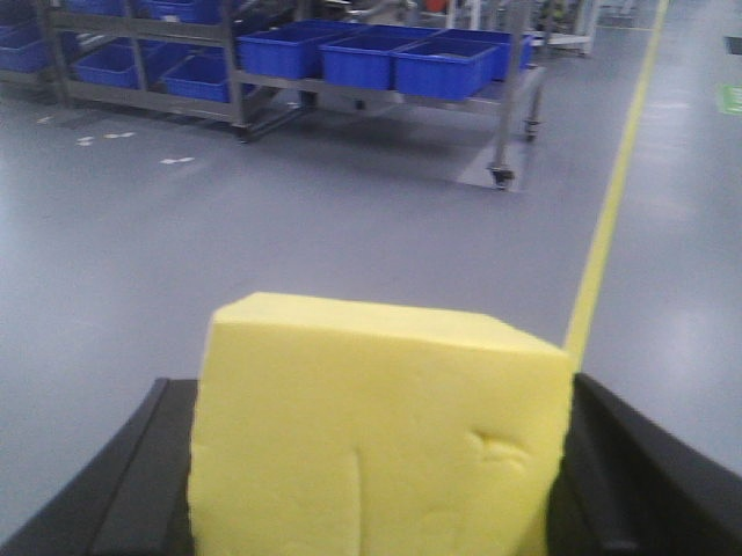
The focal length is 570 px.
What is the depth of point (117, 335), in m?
1.758
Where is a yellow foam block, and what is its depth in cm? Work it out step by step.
Location: (378, 430)
Edge pixels: (193, 420), (563, 454)
Span in the image = √((563 − 193)² + (454 − 420)²) = 372 px
Actual span ≈ 5.7 cm
Depth = focal length × actual span / span in the image = 570 × 5.7 / 372 = 8.7 cm
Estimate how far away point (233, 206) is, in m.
2.495
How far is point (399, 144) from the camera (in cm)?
312.7
